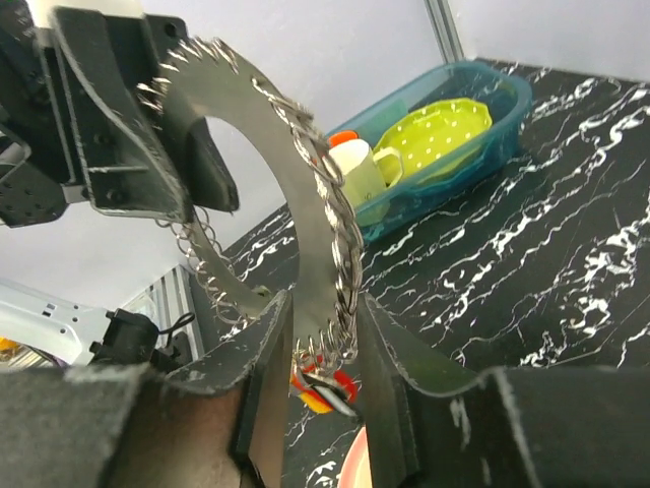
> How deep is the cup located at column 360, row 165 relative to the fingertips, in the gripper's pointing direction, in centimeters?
It's 35.1 cm.
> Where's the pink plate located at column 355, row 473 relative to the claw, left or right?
Right for the pink plate located at column 355, row 473.
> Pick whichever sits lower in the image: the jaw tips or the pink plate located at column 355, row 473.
The pink plate located at column 355, row 473 is lower in the image.
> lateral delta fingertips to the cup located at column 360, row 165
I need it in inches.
I'd say 1.8 in to the right.
